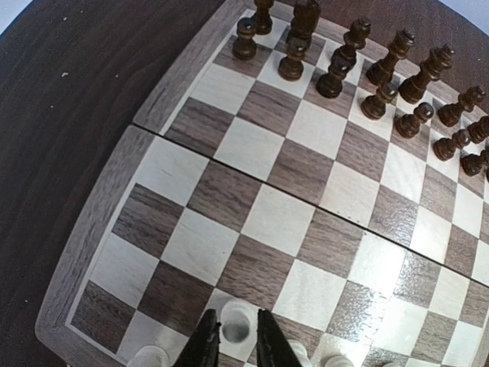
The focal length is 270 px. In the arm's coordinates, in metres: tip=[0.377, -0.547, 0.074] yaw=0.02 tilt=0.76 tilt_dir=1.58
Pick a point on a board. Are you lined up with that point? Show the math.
Board: pixel (253, 188)
Going straight down, the gripper lands at: (238, 310)
Offset right in the image ≈ 0.008 m
Offset up in the image ≈ 0.061 m
Image right, in the arm's axes = (cos(yaw), sin(yaw)) = (cos(0.02), sin(0.02)) = (1.000, 0.020)
Image up, in the arm's axes = (-sin(yaw), cos(yaw)) = (-0.020, 1.000)
Move = offset right × image right + offset up × image up = 0.008 × (1.000, 0.020) + 0.061 × (-0.020, 1.000) = (0.007, 0.061) m
Target = tip + move = (0.377, -0.547) + (0.007, 0.061) = (0.384, -0.486) m
Distance to move = √(0.007² + 0.061²) = 0.061 m
Lined up (within 0.02 m)? 0.061 ≥ 0.02, so no
